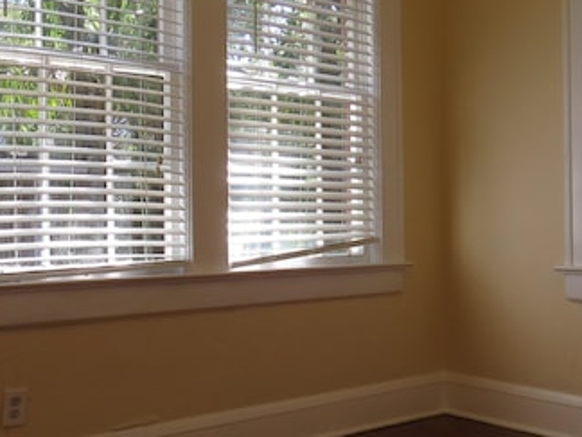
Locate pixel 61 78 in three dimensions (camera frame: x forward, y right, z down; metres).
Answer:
(2.85, -0.78, -0.48)

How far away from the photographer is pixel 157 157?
10.1 feet

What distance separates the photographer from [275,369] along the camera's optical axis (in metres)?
3.39

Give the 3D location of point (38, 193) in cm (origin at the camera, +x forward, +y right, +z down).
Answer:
(277, -83, -8)

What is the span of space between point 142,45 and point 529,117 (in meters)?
1.71

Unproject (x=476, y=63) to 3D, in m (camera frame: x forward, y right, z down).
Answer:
(3.89, 0.87, -0.73)

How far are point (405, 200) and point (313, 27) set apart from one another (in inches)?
35.7

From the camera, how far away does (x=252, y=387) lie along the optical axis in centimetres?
332

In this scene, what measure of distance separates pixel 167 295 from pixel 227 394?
48cm

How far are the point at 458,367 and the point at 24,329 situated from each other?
211cm

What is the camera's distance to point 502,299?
379 centimetres

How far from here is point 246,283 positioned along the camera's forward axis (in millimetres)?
3277

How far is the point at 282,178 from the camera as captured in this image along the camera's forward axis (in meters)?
3.44

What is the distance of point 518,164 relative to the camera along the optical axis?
3.70 metres

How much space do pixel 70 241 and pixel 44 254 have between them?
10 cm

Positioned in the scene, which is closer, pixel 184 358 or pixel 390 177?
pixel 184 358

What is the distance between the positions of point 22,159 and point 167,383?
97 cm

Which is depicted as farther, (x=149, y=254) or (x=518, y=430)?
(x=518, y=430)

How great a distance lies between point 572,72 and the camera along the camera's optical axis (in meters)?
3.46

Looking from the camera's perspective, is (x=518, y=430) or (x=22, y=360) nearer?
(x=22, y=360)

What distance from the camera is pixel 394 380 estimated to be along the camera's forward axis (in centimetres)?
382
